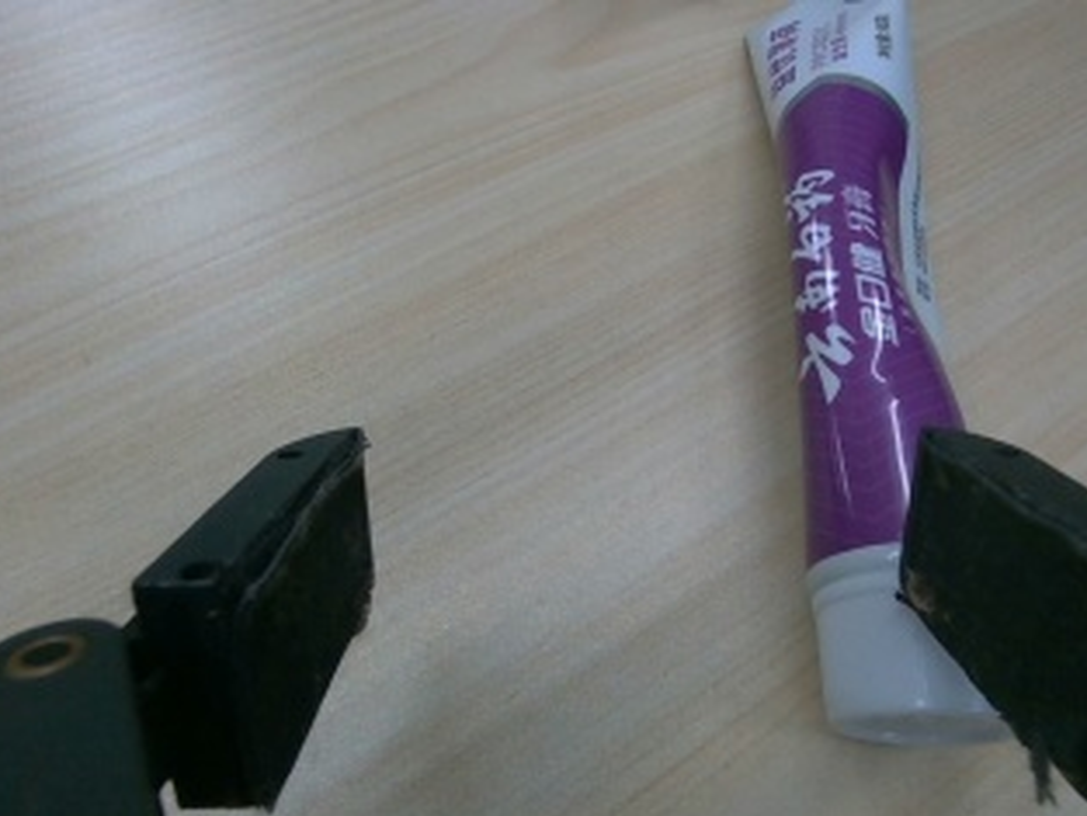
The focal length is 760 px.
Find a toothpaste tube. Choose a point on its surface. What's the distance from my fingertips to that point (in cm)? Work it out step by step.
Where the fingertips would meet: pixel (644, 467), depth ≈ 11.4 cm
Toothpaste tube: pixel (831, 46), depth ≈ 17.9 cm
Forward = object depth - fingertip depth = 17.9 - 11.4 = 6.5 cm
Right of the fingertips ≈ 5.0 cm
Down from the fingertips ≈ -9.6 cm
Distance = sqrt(forward^2 + right^2 + down^2) = sqrt(6.5^2 + 5.0^2 + (-9.6)^2) = 12.6 cm
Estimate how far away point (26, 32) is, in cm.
21.3
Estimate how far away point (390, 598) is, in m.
0.130
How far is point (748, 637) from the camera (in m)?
0.128
